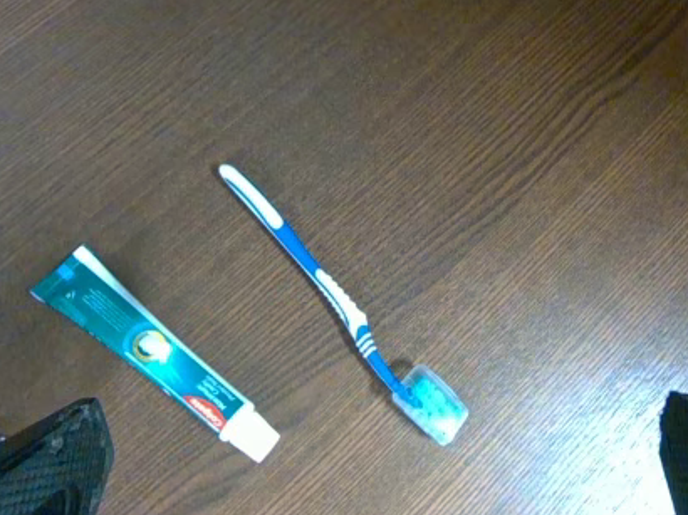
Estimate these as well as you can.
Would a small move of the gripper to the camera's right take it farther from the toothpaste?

Yes.

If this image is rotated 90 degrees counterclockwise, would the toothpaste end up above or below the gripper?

Below.

